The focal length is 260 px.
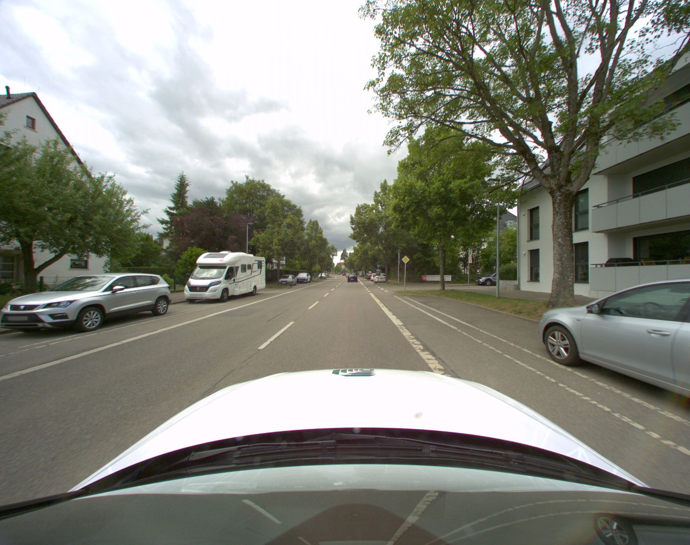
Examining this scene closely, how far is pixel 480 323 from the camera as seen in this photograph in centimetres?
747

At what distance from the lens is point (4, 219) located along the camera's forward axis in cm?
990

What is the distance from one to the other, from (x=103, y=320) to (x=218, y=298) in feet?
20.6

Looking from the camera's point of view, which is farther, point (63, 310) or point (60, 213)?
point (60, 213)

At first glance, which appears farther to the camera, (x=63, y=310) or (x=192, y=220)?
(x=192, y=220)

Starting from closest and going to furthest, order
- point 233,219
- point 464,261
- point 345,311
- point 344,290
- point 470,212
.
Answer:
1. point 345,311
2. point 470,212
3. point 344,290
4. point 233,219
5. point 464,261

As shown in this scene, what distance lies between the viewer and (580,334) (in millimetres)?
3859

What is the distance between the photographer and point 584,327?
3786 millimetres

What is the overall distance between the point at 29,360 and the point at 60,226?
10.0 meters

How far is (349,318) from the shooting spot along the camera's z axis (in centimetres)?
867

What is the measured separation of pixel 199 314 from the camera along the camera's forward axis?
1005 centimetres

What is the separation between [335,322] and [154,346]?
14.6ft

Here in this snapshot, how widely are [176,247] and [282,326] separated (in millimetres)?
24428

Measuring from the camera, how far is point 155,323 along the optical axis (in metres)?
8.18

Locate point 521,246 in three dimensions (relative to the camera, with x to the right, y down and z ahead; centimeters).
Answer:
(1257, -180, 1891)

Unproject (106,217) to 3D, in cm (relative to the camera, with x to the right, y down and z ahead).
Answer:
(-1360, -296, 1440)

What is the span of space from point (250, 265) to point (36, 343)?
11.8 m

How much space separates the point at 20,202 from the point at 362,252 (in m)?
45.4

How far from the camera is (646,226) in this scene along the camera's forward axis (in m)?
10.9

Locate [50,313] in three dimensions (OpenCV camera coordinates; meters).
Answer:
(-7.47, 1.05, 6.44)

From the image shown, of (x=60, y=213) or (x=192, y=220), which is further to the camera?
(x=192, y=220)

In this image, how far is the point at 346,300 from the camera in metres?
14.7

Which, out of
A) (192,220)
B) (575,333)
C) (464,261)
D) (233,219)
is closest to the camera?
(575,333)
